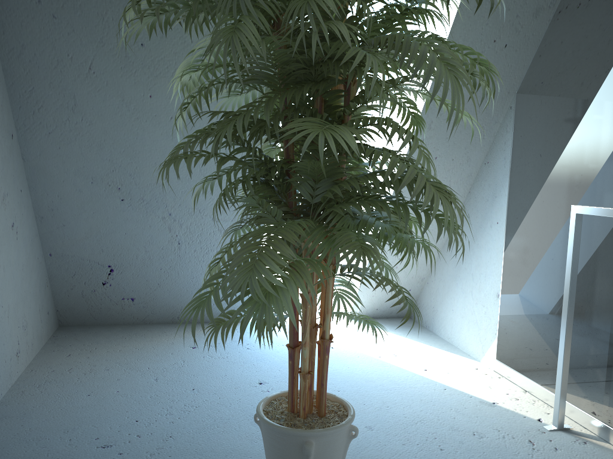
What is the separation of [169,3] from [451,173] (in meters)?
1.91

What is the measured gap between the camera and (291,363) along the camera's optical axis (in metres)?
1.50

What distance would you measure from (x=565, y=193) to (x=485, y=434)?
102 cm

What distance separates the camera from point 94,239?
2.72 meters

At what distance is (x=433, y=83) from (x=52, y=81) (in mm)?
1622

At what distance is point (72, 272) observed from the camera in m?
2.85

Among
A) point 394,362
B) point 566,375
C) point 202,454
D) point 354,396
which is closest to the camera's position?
point 202,454

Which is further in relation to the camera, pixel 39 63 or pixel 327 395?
pixel 39 63

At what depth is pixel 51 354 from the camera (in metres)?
2.64

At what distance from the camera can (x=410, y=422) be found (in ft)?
6.72

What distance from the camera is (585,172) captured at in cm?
208

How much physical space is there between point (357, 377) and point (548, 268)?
3.21ft

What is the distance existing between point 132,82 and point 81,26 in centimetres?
28

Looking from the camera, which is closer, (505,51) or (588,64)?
(588,64)

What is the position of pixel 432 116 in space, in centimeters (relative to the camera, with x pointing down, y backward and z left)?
(-54, -254, -60)

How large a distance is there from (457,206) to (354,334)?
7.23 feet

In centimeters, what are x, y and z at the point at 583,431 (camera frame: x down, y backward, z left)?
(77, -203, -106)

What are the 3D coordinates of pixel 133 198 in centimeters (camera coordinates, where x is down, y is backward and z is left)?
(-15, -258, 84)

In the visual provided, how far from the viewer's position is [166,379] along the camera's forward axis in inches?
93.8

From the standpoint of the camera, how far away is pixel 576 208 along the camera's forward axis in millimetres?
1947

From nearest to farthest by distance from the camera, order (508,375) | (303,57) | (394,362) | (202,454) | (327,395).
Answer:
(303,57) → (327,395) → (202,454) → (508,375) → (394,362)

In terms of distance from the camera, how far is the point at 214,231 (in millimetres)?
2812

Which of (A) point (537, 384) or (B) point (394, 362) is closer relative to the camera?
(A) point (537, 384)
